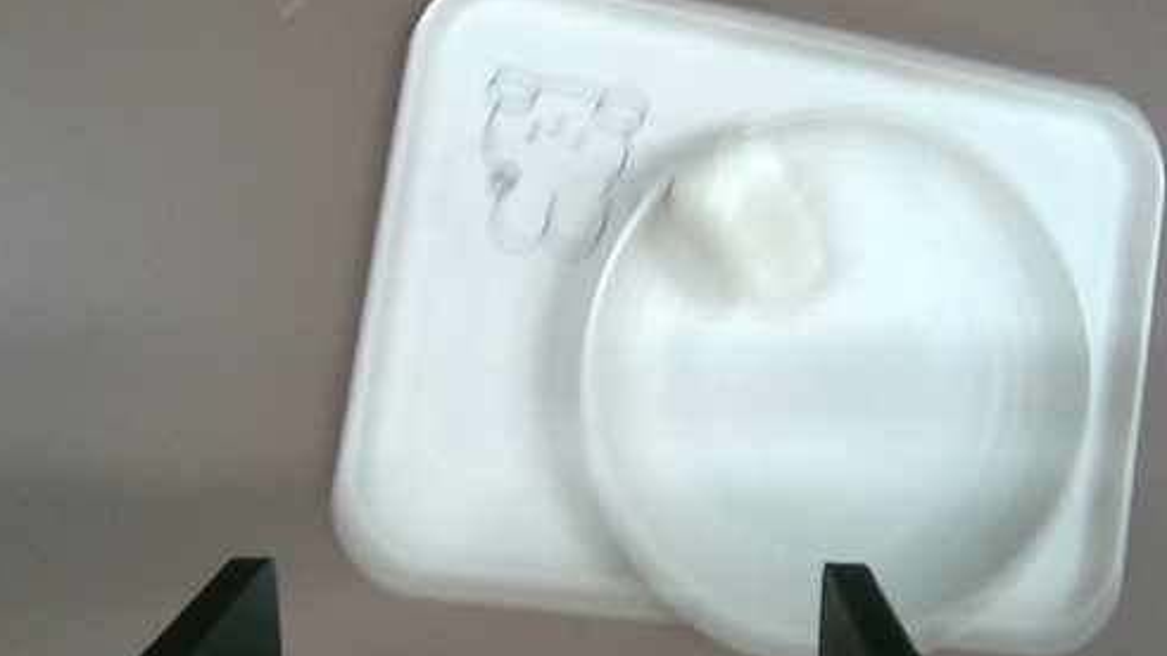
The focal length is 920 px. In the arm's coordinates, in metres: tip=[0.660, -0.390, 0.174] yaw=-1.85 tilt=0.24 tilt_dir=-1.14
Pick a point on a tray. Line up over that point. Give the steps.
Tray: pixel (464, 402)
Spot straight below the gripper: (493, 475)
Gap right in the image ≈ -0.011 m
Gap up in the image ≈ 0.026 m
Image right, in the arm's axes = (cos(yaw), sin(yaw)) = (cos(-1.85), sin(-1.85)) = (-0.276, -0.961)
Image up, in the arm's axes = (-sin(yaw), cos(yaw)) = (0.961, -0.276)
Move = gap right × image right + gap up × image up = -0.011 × (-0.276, -0.961) + 0.026 × (0.961, -0.276) = (0.028, 0.003) m
Goal = tip + move = (0.660, -0.390) + (0.028, 0.003) = (0.688, -0.387) m
Length of the move = √(0.028² + 0.003²) = 0.028 m
Lined up before moving (within 0.02 m)? 0.028 ≥ 0.02, so no
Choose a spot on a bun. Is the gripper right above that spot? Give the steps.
Bun: pixel (747, 219)
Spot straight below the gripper: (493, 475)
Gap right in the image ≈ 0.080 m
Gap up in the image ≈ 0.086 m
Image right, in the arm's axes = (cos(yaw), sin(yaw)) = (cos(-1.85), sin(-1.85)) = (-0.276, -0.961)
Image up, in the arm's axes = (-sin(yaw), cos(yaw)) = (0.961, -0.276)
Move = gap right × image right + gap up × image up = 0.080 × (-0.276, -0.961) + 0.086 × (0.961, -0.276) = (0.061, -0.101) m
Goal = tip + move = (0.660, -0.390) + (0.061, -0.101) = (0.721, -0.491) m
Length of the move = √(0.061² + (-0.101)²) = 0.118 m
Lined up (within 0.02 m)? 0.118 ≥ 0.02, so no
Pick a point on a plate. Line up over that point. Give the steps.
Plate: pixel (863, 429)
Spot straight below the gripper: (493, 475)
Gap right in the image ≈ 0.144 m
Gap up in the image ≈ 0.011 m
Image right, in the arm's axes = (cos(yaw), sin(yaw)) = (cos(-1.85), sin(-1.85)) = (-0.276, -0.961)
Image up, in the arm's axes = (-sin(yaw), cos(yaw)) = (0.961, -0.276)
Move = gap right × image right + gap up × image up = 0.144 × (-0.276, -0.961) + 0.011 × (0.961, -0.276) = (-0.029, -0.141) m
Goal = tip + move = (0.660, -0.390) + (-0.029, -0.141) = (0.631, -0.531) m
Length of the move = √((-0.029)² + (-0.141)²) = 0.144 m
Lined up before moving (within 0.02 m)? 0.144 ≥ 0.02, so no
